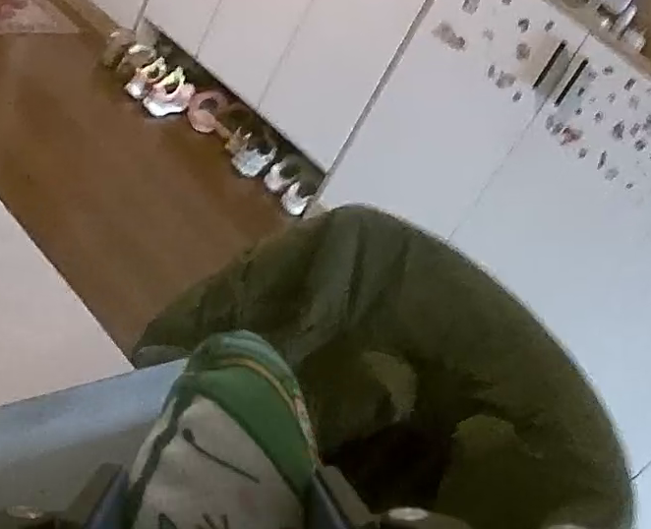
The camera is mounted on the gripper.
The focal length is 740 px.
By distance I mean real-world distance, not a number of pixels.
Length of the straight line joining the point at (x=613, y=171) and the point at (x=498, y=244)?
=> 352 mm
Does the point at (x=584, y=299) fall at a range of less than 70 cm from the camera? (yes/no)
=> no
